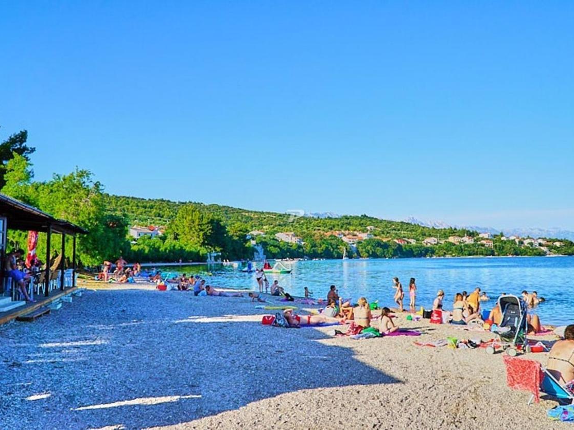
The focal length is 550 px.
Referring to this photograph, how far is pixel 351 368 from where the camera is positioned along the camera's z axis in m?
8.58

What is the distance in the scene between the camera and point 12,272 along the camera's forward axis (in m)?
12.9

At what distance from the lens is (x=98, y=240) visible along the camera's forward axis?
112 feet

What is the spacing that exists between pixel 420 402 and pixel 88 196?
96.9 feet

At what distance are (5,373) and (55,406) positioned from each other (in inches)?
62.5

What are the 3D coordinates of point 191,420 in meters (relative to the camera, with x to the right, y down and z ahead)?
(-0.98, 2.13, 5.67)

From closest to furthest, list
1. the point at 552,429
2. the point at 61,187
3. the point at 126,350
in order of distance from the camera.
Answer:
1. the point at 552,429
2. the point at 126,350
3. the point at 61,187

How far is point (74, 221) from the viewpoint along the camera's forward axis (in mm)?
31715

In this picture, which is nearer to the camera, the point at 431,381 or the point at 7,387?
the point at 7,387

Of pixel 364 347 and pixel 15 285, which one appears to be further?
pixel 15 285

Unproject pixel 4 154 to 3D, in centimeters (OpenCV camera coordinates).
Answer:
(-1511, -327, 2952)

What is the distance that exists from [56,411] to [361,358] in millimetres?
5319

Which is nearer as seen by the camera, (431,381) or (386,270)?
(431,381)

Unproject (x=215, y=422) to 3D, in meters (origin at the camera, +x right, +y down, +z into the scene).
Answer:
(-0.74, 2.14, 5.66)

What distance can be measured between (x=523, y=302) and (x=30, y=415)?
350 inches

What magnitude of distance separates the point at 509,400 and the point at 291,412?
9.44 feet

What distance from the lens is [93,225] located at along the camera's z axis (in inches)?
1299

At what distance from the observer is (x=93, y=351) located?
8.97 m

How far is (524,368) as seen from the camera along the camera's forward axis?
694 centimetres

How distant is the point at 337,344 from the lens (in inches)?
440

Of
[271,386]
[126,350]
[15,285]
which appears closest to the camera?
[271,386]

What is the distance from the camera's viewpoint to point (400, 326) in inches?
573

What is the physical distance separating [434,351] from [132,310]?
8.88 meters
